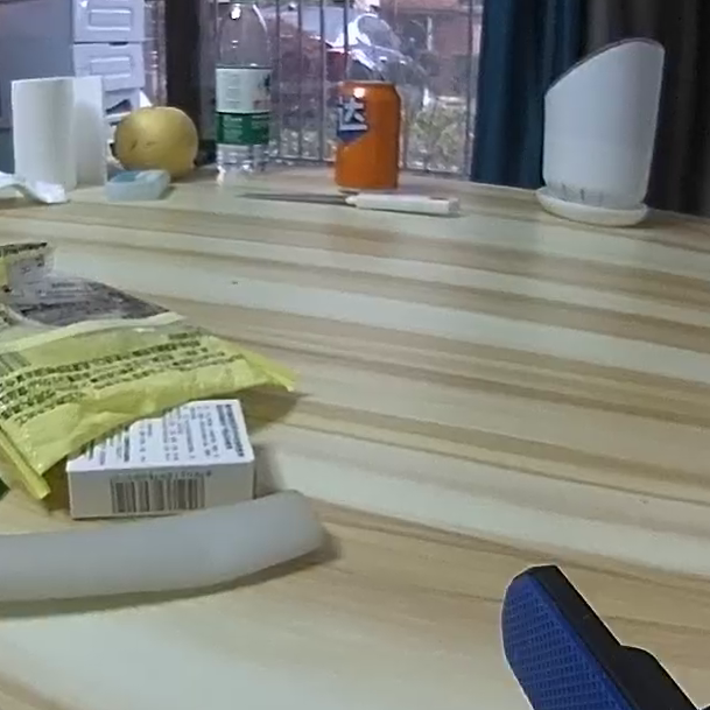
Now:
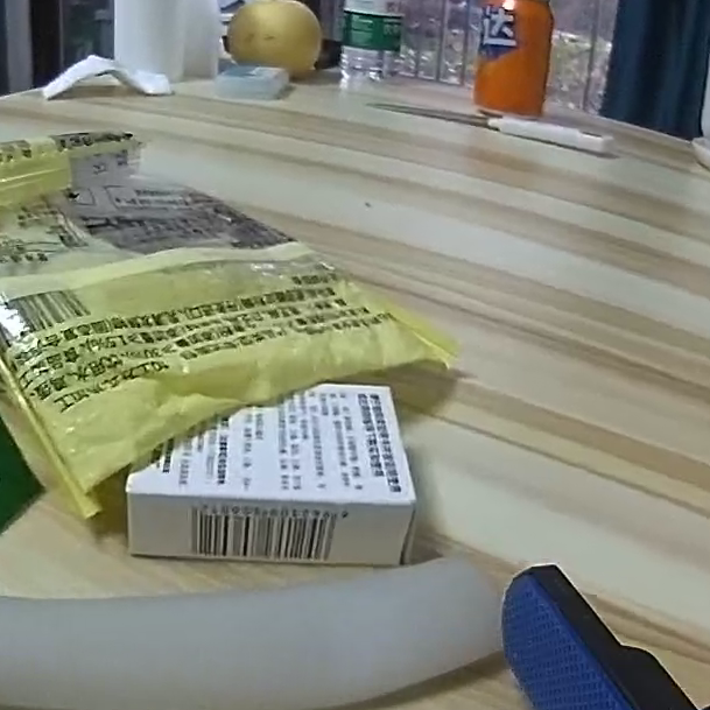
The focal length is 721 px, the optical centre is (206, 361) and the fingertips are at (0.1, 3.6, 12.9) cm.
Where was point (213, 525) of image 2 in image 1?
[124, 490]
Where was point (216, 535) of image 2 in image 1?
[127, 498]
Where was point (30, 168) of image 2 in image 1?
out of view
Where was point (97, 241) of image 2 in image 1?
[29, 320]
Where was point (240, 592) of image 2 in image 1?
[147, 524]
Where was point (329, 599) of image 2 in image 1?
[202, 524]
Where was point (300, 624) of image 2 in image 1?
[185, 539]
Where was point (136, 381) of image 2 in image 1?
[66, 405]
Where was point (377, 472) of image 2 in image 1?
[228, 447]
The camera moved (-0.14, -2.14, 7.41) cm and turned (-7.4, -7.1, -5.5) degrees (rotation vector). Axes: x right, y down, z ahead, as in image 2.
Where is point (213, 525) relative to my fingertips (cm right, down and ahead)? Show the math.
Match in image 1: (124, 490)
Lens distortion: small
Without the rotation = (124, 490) rotated by (7.4, 7.1, 5.5) degrees = (207, 391)
Parallax in y = 391 - 525 = -134 px
Pixels from centre = 391 - 361 = 30 px
Depth = (focal length * move down - pixels from centre * move ahead) / parallax = (721 * (-2.14) - 30 * 7.41) / (-134) = (-1542.94 - 222.3) / (-134) = -1765.24 / (-134) = 13.2 cm
Right of the camera = (x - centre x) * depth / focal length = (213 - 206) * 13.2 / 721 = 0.1 cm
Down from the camera = (y - centre y) * depth / focal length = (525 - 361) * 13.2 / 721 = 3.0 cm
Offset = (right, down, depth) - fingertips = (0.1, 3.0, 13.2) - (0.1, 3.6, 12.9) = (0.0, -0.6, 0.3) cm
If I closed now, would that point be between the fingertips? yes
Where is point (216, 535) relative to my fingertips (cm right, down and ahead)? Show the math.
Match in image 1: (127, 498)
Lens distortion: small
Without the rotation = (127, 498) rotated by (7.4, 7.1, 5.5) degrees = (209, 399)
Parallax in y = 399 - 535 = -136 px
Pixels from centre = 399 - 361 = 38 px
Depth = (focal length * move down - pixels from centre * move ahead) / parallax = (721 * (-2.14) - 38 * 7.41) / (-136) = (-1542.94 - 281.58) / (-136) = -1824.52 / (-136) = 13.4 cm
Right of the camera = (x - centre x) * depth / focal length = (216 - 206) * 13.4 / 721 = 0.2 cm
Down from the camera = (y - centre y) * depth / focal length = (535 - 361) * 13.4 / 721 = 3.2 cm
Offset = (right, down, depth) - fingertips = (0.2, 3.2, 13.4) - (0.1, 3.6, 12.9) = (0.1, -0.4, 0.5) cm
If I closed now, would that point be between the fingertips? maybe
